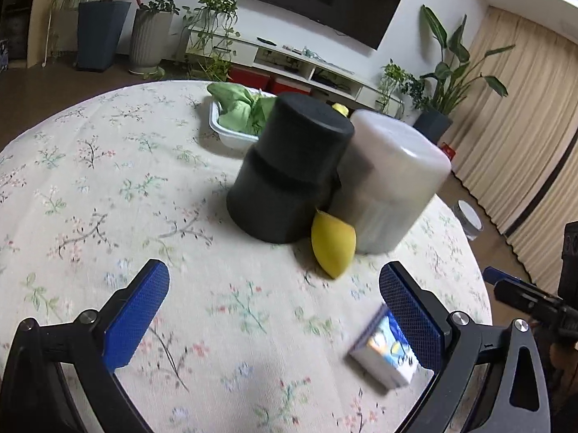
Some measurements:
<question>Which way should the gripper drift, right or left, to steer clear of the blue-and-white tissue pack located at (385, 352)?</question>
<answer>left</answer>
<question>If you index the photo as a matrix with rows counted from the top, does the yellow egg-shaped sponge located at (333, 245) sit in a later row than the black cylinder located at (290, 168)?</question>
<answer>yes</answer>
